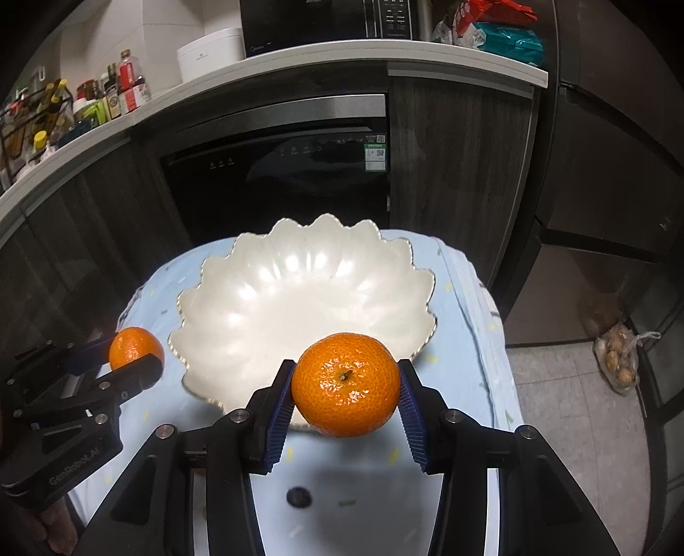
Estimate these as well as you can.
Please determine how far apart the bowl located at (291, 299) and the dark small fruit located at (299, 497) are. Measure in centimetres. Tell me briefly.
My estimate is 23.6 cm.

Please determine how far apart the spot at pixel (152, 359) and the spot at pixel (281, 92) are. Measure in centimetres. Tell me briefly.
My estimate is 52.5 cm.

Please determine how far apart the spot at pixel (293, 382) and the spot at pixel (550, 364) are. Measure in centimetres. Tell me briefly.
My estimate is 98.6 cm.

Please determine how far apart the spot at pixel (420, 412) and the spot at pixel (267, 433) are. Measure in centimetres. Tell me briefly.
My estimate is 5.1 cm.

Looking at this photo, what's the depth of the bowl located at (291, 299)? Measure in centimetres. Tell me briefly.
It's roughly 33.8 cm from the lens.

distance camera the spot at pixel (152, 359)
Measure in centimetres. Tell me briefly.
Roughly 12.8 cm.

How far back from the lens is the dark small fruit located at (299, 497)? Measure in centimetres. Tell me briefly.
Around 17.4 cm.

